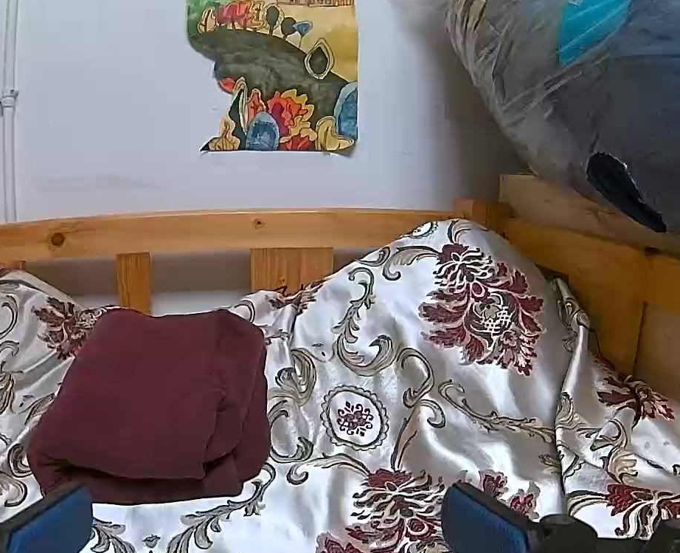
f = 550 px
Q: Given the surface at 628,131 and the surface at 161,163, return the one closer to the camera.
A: the surface at 628,131
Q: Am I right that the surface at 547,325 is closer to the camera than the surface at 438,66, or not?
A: yes
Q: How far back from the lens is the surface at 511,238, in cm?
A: 77.6 centimetres
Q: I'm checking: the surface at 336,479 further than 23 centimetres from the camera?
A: yes
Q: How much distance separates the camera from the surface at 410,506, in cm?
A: 39.8 centimetres
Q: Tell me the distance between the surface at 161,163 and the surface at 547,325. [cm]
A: 57.2 centimetres
